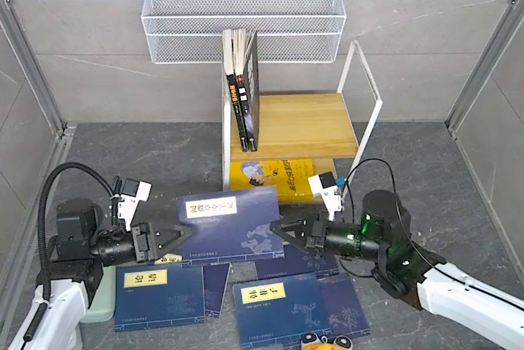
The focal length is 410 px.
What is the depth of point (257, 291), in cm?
87.6
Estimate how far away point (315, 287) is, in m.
0.89
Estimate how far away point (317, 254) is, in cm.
70.8
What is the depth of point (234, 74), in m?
0.74
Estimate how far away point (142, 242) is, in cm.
68.5
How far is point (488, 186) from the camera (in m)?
1.13
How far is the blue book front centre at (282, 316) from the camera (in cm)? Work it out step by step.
Endpoints: (236, 321), (328, 311)
Physical size ~ 19.2 cm
Apparent size = sqrt((328 - 236)**2 + (321 - 311)**2) = 93 px
Distance = focal length * physical size / apparent size = 410 * 19.2 / 93 = 84.6 cm
